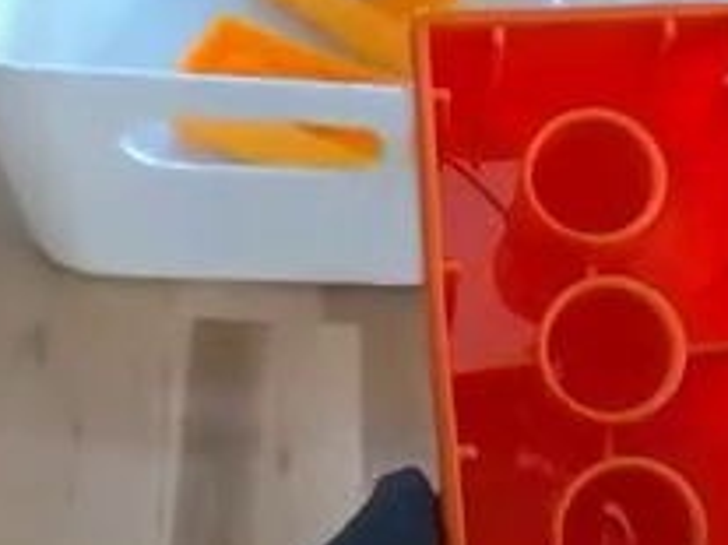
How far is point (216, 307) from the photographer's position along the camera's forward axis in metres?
0.309

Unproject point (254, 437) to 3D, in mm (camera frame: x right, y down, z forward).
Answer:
(-26, 41, 286)

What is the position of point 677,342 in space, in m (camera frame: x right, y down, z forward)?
(0.027, 0.006, 0.095)

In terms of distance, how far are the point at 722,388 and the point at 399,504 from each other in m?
0.030

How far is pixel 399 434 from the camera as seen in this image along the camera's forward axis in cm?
29.0

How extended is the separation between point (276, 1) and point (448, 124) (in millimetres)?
286

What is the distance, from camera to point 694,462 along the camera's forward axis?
0.093m

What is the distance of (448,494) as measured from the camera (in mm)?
94

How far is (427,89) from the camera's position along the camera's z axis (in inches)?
4.08

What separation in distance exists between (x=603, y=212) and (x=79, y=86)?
170 millimetres

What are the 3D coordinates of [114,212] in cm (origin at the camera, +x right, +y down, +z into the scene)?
(-5.9, -1.4, 28.6)

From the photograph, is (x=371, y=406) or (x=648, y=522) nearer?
(x=648, y=522)

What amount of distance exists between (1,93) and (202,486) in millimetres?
99

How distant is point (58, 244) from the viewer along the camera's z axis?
0.989 feet

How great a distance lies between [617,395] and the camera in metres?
0.097

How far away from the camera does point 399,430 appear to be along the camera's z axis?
29.1 centimetres

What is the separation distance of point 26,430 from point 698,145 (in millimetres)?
218

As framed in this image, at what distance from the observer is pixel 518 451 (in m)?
0.095

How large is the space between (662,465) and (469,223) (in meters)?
0.027
